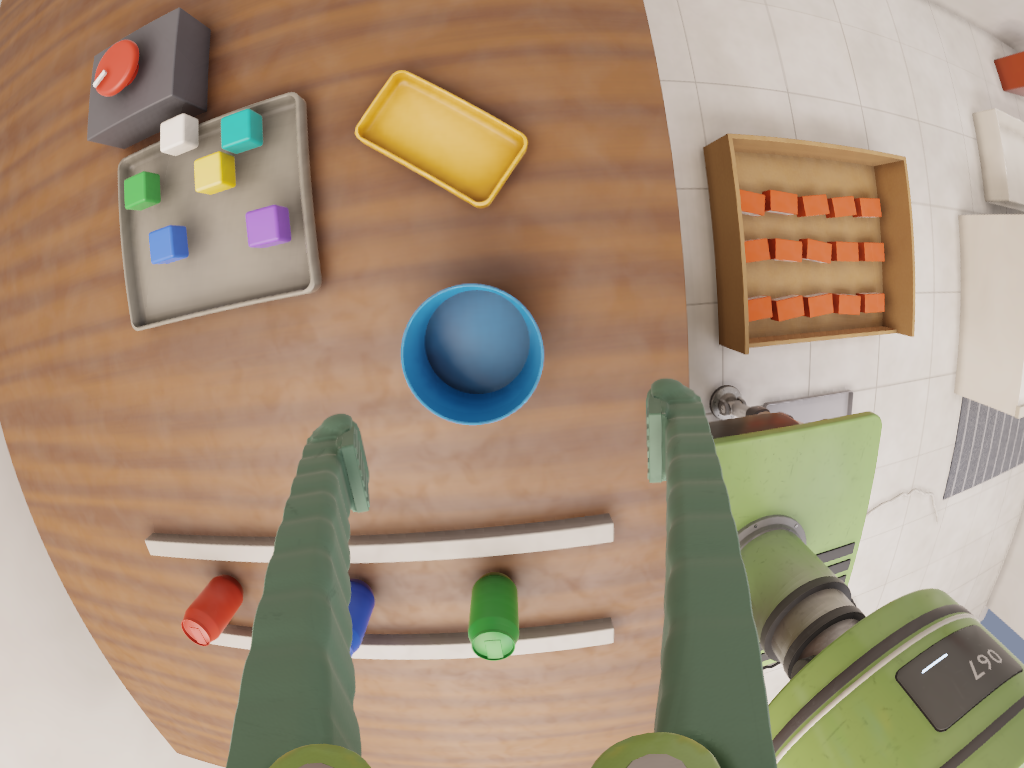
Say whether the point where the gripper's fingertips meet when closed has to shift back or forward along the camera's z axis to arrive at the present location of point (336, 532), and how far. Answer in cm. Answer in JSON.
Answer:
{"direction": "back", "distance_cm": 9.2}

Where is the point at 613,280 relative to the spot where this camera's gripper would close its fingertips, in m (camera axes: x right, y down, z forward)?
(0.089, -0.112, 0.147)

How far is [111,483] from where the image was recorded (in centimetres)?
42.3

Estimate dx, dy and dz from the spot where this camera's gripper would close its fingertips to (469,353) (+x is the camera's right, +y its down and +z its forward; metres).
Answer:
(-0.031, -0.050, 0.151)

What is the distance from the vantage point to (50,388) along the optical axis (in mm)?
392

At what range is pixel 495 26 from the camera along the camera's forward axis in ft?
1.062

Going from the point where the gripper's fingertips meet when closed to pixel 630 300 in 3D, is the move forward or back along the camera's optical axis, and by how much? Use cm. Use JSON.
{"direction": "forward", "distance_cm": 15.2}

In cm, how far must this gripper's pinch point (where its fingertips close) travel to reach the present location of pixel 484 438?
18.1

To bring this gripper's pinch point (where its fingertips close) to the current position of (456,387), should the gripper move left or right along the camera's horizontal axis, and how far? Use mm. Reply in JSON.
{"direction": "left", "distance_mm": 42}

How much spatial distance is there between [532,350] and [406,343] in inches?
3.90

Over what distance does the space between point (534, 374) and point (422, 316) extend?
93mm

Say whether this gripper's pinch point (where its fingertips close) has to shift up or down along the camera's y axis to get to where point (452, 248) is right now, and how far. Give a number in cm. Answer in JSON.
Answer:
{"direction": "up", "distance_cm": 13.6}

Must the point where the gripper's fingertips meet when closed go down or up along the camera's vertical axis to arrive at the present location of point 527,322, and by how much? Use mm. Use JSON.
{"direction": "up", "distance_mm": 73}

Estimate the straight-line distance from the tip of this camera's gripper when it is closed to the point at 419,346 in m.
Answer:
0.160

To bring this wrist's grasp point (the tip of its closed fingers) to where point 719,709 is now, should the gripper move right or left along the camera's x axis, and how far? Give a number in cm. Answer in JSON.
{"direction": "right", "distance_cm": 3.5}

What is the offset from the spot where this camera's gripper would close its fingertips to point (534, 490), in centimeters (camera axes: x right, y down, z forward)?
(2.5, 7.3, 19.2)

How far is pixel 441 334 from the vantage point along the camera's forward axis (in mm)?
380

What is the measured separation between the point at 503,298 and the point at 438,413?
109mm

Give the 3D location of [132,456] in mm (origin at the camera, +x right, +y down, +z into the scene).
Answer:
(-439, 84, 414)

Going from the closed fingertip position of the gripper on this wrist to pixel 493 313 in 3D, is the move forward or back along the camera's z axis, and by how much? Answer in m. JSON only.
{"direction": "forward", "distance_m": 0.144}
